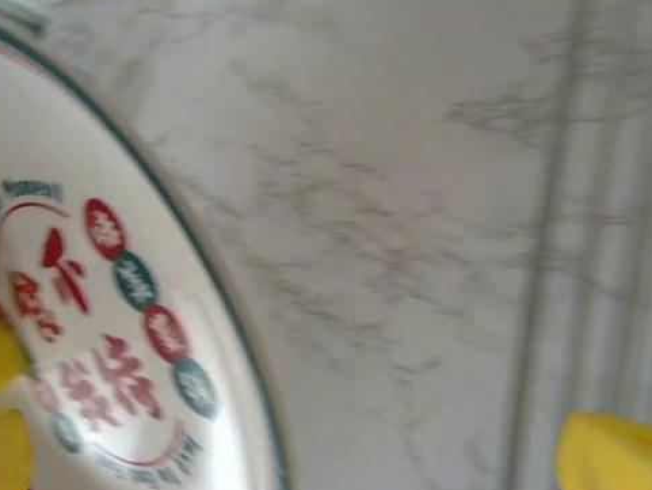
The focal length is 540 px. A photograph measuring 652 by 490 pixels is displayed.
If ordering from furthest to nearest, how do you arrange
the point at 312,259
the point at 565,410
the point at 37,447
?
the point at 312,259 > the point at 565,410 > the point at 37,447

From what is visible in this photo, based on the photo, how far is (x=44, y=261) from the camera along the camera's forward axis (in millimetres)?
148

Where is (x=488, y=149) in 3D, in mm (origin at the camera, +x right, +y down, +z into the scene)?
(88, -52, 293)

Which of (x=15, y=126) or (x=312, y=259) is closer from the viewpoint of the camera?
(x=15, y=126)

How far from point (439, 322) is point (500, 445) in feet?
0.220

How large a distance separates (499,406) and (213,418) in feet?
0.626

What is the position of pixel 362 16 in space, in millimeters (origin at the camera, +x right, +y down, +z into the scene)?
(24, -152, 354)

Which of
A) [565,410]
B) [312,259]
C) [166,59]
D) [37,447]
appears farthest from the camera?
[166,59]

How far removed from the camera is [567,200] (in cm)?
26.8

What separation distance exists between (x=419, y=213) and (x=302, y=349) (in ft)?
0.377

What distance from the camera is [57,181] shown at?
0.414 ft

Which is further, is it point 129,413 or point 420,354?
point 420,354

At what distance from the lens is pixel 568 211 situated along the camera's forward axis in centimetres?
26.7

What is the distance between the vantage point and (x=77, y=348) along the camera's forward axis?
0.510ft

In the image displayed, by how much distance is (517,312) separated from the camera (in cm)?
27.4

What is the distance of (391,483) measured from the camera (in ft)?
0.985

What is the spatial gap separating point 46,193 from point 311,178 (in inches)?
9.42

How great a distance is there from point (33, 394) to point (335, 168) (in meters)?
0.224

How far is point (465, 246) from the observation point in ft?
0.965

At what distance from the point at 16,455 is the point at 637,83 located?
28.4cm

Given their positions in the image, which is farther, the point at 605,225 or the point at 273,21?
the point at 273,21

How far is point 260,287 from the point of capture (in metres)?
0.374

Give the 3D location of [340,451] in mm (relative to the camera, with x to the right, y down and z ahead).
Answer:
(9, 123, 321)
